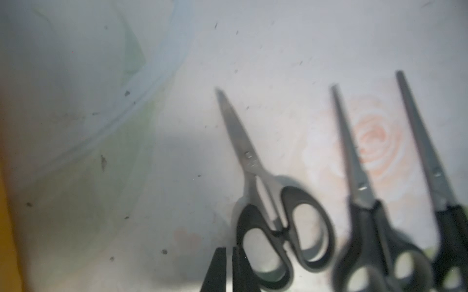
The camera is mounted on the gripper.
in-plane offset from the gripper axis to the black-handled scissors @ (288, 197) (inches) ... right 1.4; up 0.9
approach-axis distance from the fingertips to the black-handled scissors @ (288, 197) (inches) ... 0.6
